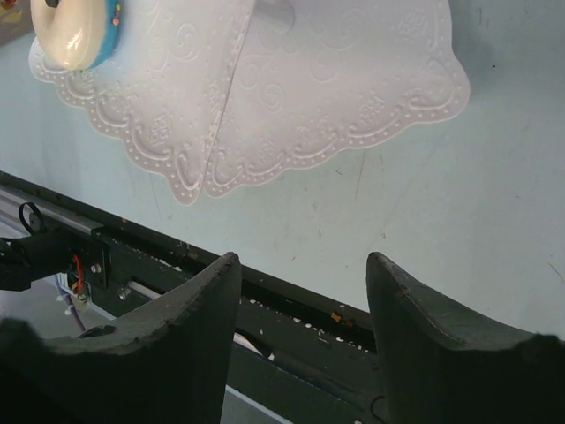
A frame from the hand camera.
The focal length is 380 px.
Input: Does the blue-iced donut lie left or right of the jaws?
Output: left
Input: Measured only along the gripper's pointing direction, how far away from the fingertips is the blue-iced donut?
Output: approx. 131 mm
